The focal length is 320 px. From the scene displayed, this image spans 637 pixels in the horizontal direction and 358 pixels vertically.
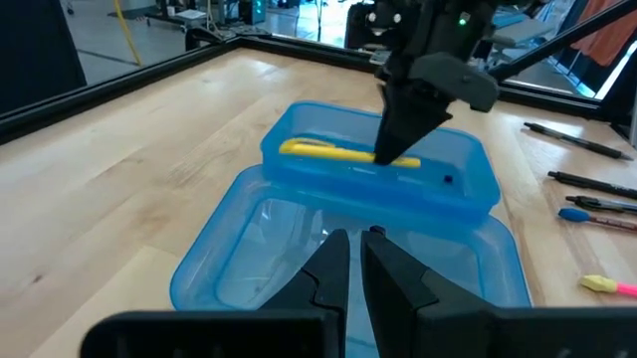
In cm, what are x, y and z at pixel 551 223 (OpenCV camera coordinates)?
(23.0, 4.1, 31.9)

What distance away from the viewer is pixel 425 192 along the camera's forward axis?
273 mm

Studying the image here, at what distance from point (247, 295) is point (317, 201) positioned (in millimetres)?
109

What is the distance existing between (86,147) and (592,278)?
19.18 inches

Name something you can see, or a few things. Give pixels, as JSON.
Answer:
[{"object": "highlighter", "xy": [342, 152]}]

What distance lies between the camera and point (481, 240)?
276 mm

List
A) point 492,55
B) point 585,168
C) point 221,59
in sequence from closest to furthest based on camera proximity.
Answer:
point 585,168 < point 221,59 < point 492,55

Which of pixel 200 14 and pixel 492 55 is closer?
pixel 492 55

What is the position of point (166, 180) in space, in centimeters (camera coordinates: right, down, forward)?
(-14.8, -0.2, 30.8)

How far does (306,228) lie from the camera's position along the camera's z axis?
0.275 metres

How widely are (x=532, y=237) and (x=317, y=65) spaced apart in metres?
0.523

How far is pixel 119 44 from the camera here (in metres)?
3.309

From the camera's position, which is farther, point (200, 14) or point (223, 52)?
point (200, 14)

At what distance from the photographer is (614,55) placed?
8.652 ft

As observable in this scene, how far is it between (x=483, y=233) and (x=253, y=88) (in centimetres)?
40.7

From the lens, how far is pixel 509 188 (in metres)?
0.362

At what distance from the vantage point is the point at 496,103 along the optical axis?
1.967 ft

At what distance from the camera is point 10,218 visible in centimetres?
24.9
